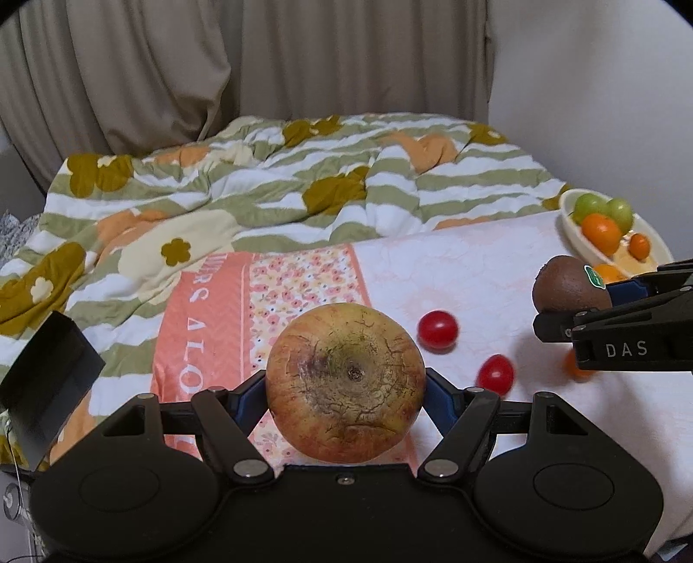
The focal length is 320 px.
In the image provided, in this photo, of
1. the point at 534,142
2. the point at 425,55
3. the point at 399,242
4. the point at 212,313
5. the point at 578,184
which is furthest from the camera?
the point at 425,55

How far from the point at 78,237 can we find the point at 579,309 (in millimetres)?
993

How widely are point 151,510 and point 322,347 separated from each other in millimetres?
88

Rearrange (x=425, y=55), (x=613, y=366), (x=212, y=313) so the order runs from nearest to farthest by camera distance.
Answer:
1. (x=613, y=366)
2. (x=212, y=313)
3. (x=425, y=55)

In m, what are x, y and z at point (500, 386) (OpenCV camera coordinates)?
(0.112, 0.062, 0.212)

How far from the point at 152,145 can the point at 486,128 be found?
1.326 meters

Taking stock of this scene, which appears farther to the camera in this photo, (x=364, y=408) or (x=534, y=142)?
(x=534, y=142)

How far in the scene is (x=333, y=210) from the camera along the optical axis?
697 mm

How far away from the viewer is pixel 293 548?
4.1 centimetres

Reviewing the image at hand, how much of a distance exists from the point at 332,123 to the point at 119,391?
3.543ft

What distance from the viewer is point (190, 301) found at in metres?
0.289

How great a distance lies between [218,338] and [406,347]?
19.3cm

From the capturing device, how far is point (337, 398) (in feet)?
0.381

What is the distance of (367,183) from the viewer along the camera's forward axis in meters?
0.702

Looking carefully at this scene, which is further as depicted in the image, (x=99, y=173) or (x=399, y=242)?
(x=99, y=173)

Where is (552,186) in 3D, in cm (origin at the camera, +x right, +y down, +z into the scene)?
(58.4, -32.9, 74.3)

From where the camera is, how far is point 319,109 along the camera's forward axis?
4.048ft

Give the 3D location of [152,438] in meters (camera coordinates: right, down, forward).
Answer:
(-0.049, 0.034, 0.066)

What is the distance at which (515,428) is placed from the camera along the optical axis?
0.089 metres

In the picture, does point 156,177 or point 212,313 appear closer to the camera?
point 212,313

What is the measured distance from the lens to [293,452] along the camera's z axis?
20.7 centimetres

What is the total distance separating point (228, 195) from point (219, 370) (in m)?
0.651

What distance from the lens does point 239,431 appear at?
0.256 ft
